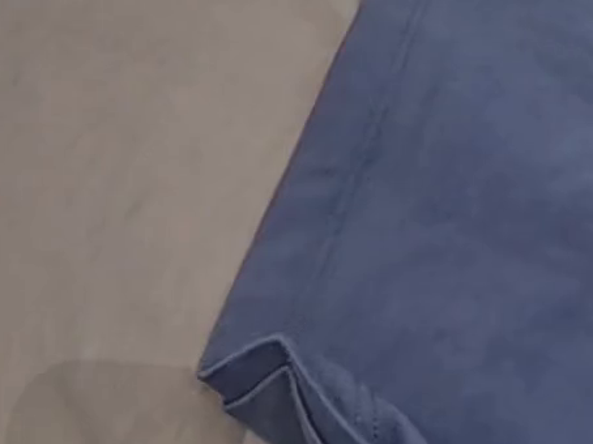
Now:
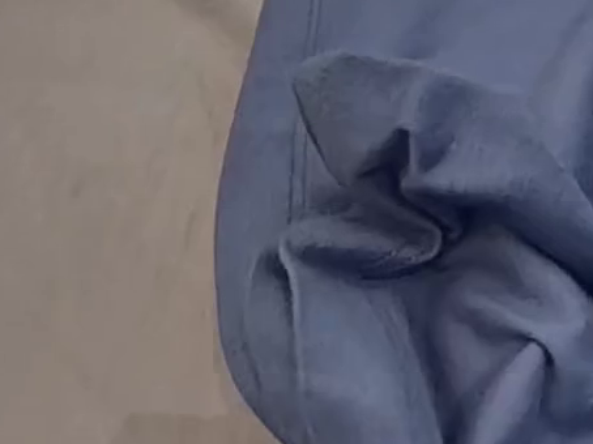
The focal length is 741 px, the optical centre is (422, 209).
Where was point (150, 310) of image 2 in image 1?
[191, 363]
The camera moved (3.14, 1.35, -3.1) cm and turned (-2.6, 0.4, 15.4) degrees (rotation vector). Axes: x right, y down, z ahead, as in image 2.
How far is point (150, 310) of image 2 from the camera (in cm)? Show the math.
Same point in image 1: (191, 363)
Lens distortion: too large to triangulate
Depth ≈ 19.8 cm
